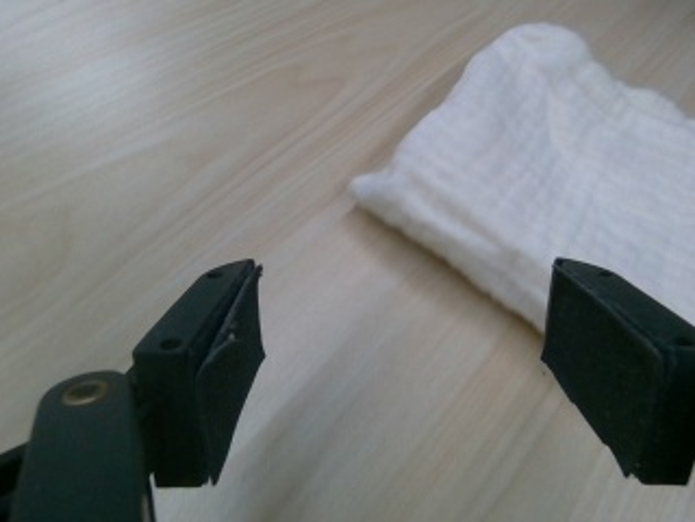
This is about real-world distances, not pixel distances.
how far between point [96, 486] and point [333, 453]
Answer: 4.0 inches.
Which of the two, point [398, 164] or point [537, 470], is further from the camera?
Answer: Point [398, 164].
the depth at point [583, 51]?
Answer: 8.3 inches.
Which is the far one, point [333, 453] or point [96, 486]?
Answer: Point [333, 453].
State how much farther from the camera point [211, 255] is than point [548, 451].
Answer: 0.9 inches.
